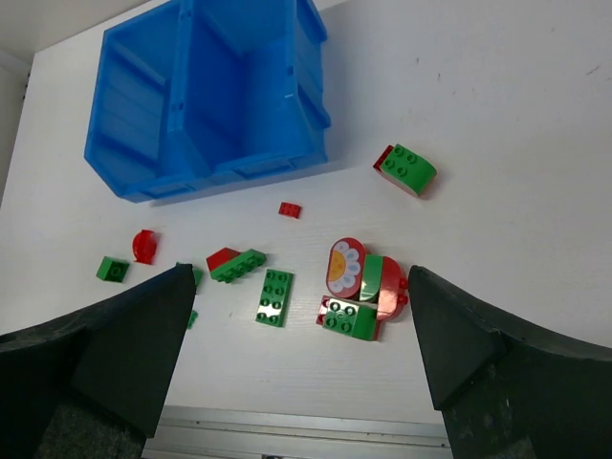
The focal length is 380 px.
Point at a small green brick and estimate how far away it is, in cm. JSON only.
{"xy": [113, 270], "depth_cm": 53.2}
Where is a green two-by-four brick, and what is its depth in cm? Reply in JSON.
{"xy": [403, 164], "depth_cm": 38.2}
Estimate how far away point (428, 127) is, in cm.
42.3
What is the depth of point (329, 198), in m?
0.450
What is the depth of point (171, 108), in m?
0.435
